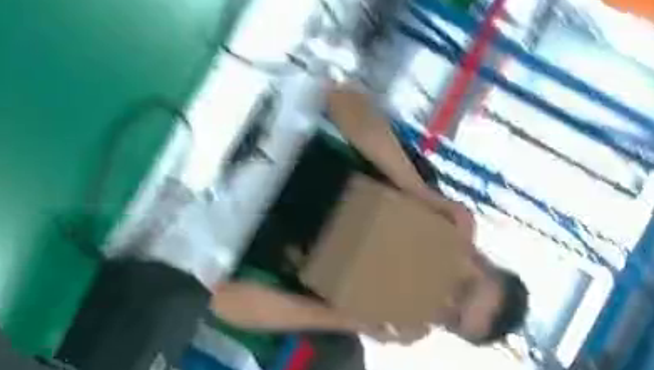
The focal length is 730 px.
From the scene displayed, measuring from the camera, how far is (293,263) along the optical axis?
4.719 feet

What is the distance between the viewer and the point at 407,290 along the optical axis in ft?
4.145

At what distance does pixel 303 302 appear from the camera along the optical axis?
1.274 metres

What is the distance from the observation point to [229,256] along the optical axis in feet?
4.391

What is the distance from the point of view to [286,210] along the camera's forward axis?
57.30 inches

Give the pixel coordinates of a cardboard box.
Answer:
(387, 253)
